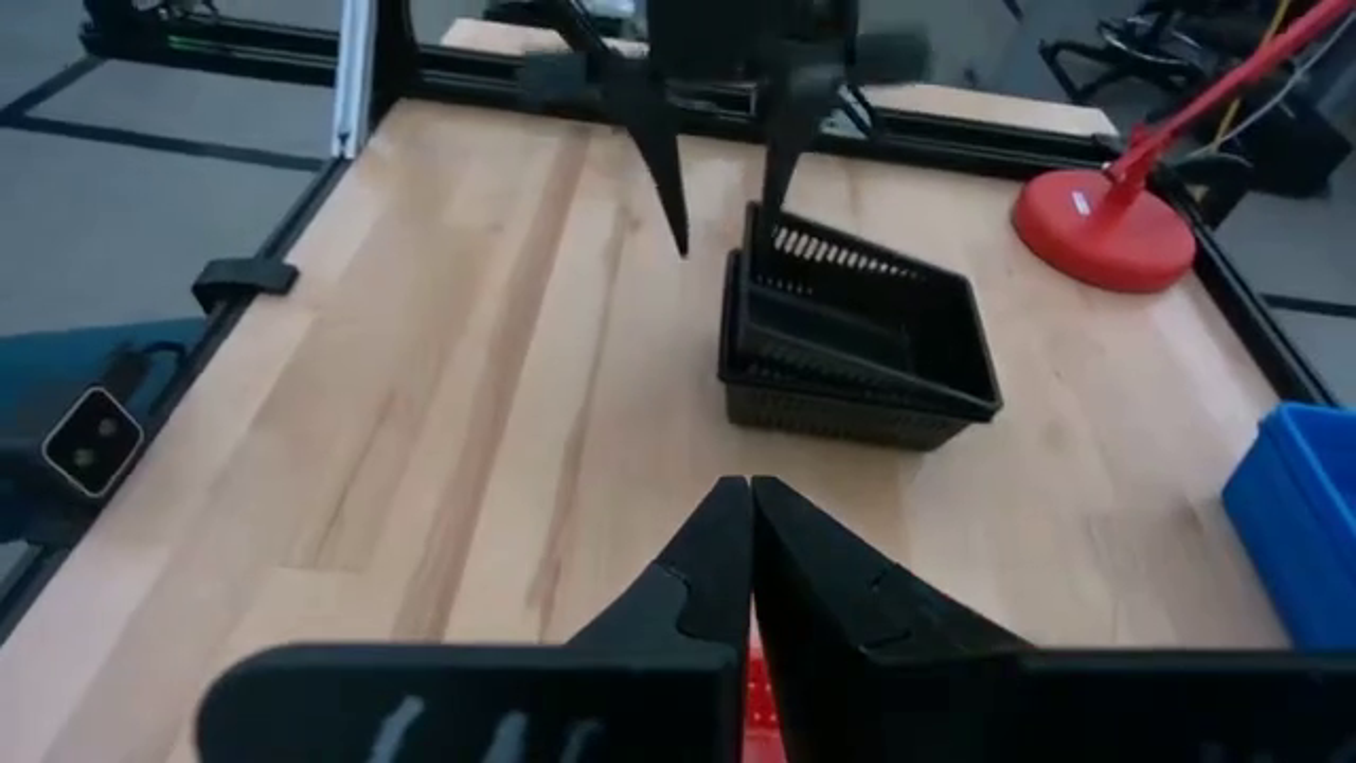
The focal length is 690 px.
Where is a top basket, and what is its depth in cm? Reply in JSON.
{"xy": [859, 316], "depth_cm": 45.3}
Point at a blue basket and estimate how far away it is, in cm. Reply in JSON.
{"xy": [1293, 484], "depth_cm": 35.7}
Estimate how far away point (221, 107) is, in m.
2.074
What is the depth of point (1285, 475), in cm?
36.2
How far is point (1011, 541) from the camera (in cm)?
38.5
